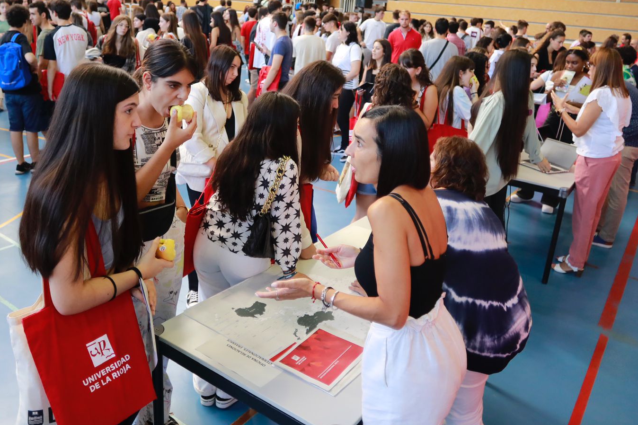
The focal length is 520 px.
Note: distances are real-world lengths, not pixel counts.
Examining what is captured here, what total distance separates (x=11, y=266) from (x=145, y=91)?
2434mm

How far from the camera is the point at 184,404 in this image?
105 inches

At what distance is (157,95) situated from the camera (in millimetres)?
2009

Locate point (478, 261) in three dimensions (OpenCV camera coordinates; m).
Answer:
(0.58, 0.17, 1.95)

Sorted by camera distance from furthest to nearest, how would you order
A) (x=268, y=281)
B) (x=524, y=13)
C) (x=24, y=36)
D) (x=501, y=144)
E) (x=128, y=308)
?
(x=524, y=13) → (x=24, y=36) → (x=501, y=144) → (x=268, y=281) → (x=128, y=308)

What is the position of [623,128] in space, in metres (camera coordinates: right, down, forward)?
(2.63, -0.74, 4.59)

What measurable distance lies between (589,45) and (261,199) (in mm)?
6870

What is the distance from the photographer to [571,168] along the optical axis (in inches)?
179

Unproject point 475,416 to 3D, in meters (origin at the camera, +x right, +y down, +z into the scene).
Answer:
(0.60, 0.78, 2.11)

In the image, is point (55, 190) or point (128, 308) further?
point (128, 308)

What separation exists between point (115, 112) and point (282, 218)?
935mm

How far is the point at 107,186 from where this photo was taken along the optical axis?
1.47 m

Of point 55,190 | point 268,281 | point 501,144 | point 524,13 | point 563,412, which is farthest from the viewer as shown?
point 524,13

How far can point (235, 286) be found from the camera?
2238 millimetres

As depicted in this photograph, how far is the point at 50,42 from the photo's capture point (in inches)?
194

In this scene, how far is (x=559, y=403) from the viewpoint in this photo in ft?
9.77

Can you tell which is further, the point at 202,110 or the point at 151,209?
the point at 202,110

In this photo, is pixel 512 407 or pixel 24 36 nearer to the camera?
pixel 512 407

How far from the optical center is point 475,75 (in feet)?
16.5

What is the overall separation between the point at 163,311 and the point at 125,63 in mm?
3895

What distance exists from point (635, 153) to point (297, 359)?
14.2 feet

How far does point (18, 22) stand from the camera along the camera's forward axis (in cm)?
485

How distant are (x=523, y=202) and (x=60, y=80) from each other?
202 inches
